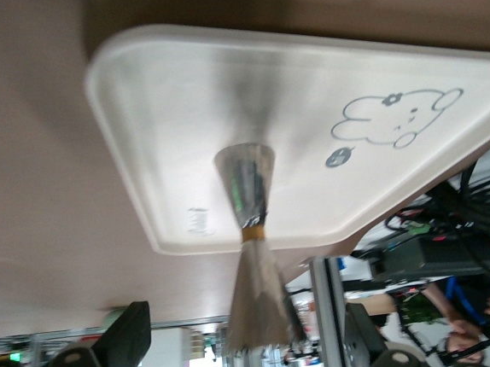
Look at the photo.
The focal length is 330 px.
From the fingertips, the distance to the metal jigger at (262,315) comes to 0.7 in.
